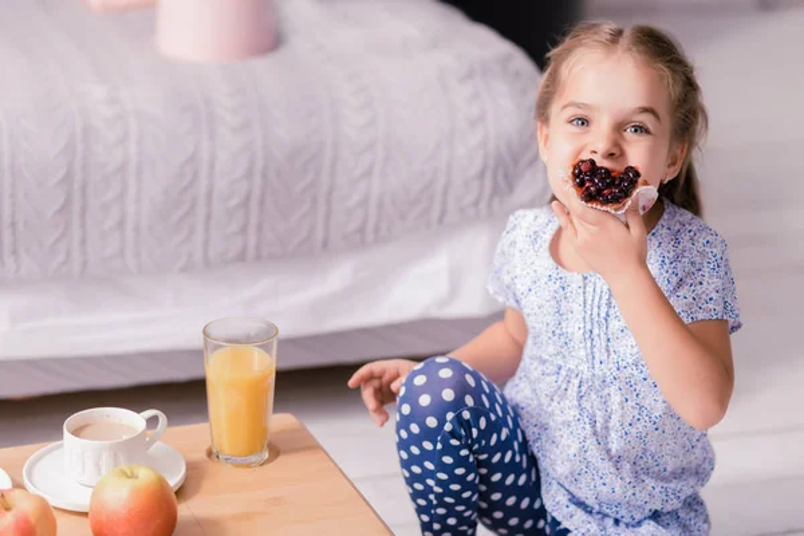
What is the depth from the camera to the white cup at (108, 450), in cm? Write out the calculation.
Edges: (63, 425), (167, 425)
Physical size parallel to the image plane ≈ 9.7 cm
Size in the image = 167 - 63 = 104 px
Focal length ≈ 1640 px
Distance = focal length × physical size / size in the image = 1640 × 9.7 / 104 = 153.0 cm
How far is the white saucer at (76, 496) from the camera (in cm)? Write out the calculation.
Edges: (22, 477), (185, 477)
Physical size parallel to the image plane ≈ 15.4 cm
Size in the image = 185 - 22 = 163 px
Distance = focal length × physical size / size in the image = 1640 × 15.4 / 163 = 154.9 cm
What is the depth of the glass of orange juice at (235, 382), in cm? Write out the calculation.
Edges: (242, 317), (242, 465)
Physical size parallel to the image plane ≈ 14.9 cm
Size in the image = 465 - 317 = 148 px
Distance = focal length × physical size / size in the image = 1640 × 14.9 / 148 = 165.1 cm
